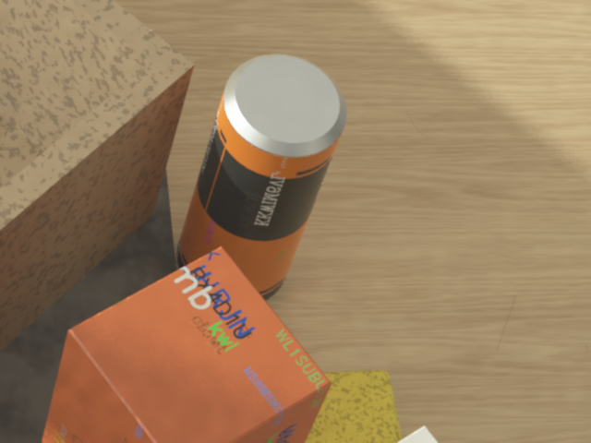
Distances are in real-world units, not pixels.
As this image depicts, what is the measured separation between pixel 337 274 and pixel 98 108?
0.18m

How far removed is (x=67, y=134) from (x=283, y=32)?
23.4cm

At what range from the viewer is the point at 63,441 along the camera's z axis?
2.732ft

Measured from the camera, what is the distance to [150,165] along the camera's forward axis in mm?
970

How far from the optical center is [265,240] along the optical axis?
952 millimetres

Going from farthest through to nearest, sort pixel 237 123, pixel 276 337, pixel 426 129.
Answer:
pixel 426 129 → pixel 237 123 → pixel 276 337

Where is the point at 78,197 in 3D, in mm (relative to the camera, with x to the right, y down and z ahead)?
(-92, -10, 916)

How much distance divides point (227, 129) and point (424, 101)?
213 mm

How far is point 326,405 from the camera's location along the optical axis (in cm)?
94.2

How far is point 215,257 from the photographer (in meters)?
0.81

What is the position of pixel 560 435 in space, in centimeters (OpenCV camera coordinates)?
(12.4, 10.0, 100.6)

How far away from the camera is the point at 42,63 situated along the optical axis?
3.209ft

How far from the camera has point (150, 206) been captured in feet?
3.32

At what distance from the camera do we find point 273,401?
2.556 feet

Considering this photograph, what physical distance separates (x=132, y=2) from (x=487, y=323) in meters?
0.24

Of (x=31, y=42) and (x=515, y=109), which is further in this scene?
(x=515, y=109)

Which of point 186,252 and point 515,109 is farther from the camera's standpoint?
point 515,109

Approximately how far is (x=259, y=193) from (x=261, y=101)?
0.04 metres

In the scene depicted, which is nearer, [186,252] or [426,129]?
[186,252]

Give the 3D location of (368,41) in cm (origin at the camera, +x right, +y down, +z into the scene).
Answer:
(3.8, -9.2, 110.9)

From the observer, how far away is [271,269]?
97.8cm

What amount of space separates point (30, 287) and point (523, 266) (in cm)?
25.2

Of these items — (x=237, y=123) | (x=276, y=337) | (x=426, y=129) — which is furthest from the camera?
(x=426, y=129)
